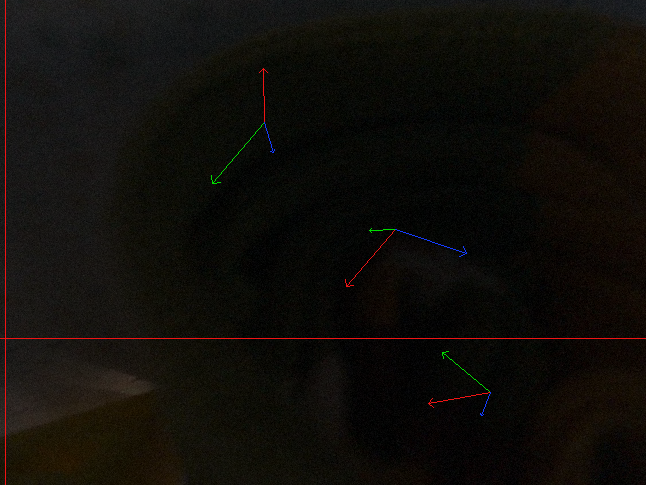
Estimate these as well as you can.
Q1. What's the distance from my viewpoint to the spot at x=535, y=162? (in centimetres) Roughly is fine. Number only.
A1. 7

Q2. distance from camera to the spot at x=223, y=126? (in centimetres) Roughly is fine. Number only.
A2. 5

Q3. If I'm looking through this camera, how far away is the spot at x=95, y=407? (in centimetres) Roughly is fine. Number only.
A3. 8

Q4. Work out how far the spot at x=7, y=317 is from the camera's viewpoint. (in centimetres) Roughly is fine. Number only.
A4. 6

